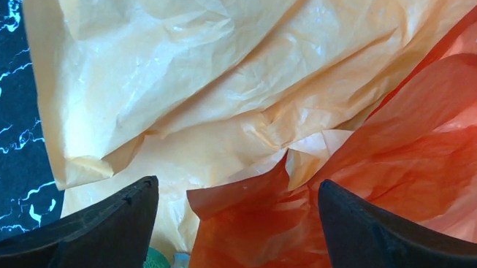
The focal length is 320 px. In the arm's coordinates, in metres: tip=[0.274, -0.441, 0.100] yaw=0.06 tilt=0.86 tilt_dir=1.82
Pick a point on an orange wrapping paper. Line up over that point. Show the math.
Orange wrapping paper: pixel (448, 158)
Where the gripper would land: (260, 168)
Error right in the image ≈ 0.109 m
Error up in the image ≈ 0.011 m
Image right, in the arm's axes = (cos(yaw), sin(yaw)) = (cos(0.06), sin(0.06)) = (0.998, 0.060)
Image up, in the arm's axes = (-sin(yaw), cos(yaw)) = (-0.060, 0.998)
Move = error right * image right + error up * image up = 0.109 * (0.998, 0.060) + 0.011 * (-0.060, 0.998) = (0.108, 0.018) m
New position = tip + move = (0.274, -0.441) + (0.108, 0.018) = (0.382, -0.423) m
Length of the move = sqrt(0.108^2 + 0.018^2) = 0.109 m
Lined up before the move (within 0.02 m)? 0.109 >= 0.02, so no
